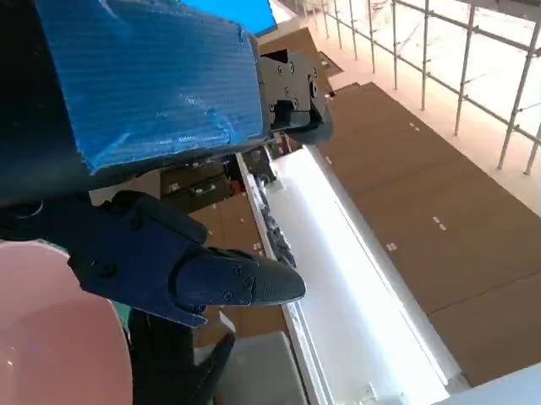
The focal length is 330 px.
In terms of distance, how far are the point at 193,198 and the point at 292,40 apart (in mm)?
2177

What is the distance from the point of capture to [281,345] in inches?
62.94

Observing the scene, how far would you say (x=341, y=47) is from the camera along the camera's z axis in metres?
4.513

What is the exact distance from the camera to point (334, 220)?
268.0 centimetres

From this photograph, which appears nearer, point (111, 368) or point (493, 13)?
point (111, 368)

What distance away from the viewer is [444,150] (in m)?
2.474

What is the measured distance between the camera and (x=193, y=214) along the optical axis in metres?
2.803

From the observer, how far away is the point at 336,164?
2.730 meters

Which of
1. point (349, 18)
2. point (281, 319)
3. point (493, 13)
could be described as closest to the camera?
point (281, 319)

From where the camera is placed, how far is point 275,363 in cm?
156.0

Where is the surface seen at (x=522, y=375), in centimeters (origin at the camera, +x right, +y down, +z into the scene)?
(61.9, 41.7, 80.4)

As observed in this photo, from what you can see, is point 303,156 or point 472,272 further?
point 303,156

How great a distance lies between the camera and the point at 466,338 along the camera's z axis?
5.346ft

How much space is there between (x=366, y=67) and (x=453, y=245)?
2.799 meters

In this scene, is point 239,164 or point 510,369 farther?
point 239,164

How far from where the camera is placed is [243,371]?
1579mm

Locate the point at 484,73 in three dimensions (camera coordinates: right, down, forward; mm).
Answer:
(1844, -1122, 2810)

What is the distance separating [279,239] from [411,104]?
197.1 cm

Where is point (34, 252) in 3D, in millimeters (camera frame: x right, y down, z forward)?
(-197, 40, 274)

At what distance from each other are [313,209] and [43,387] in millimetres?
2588

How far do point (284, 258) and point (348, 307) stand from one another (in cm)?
60.1

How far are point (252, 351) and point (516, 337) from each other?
1.265 metres

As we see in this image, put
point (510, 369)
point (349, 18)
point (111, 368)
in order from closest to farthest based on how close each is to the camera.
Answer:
1. point (111, 368)
2. point (510, 369)
3. point (349, 18)
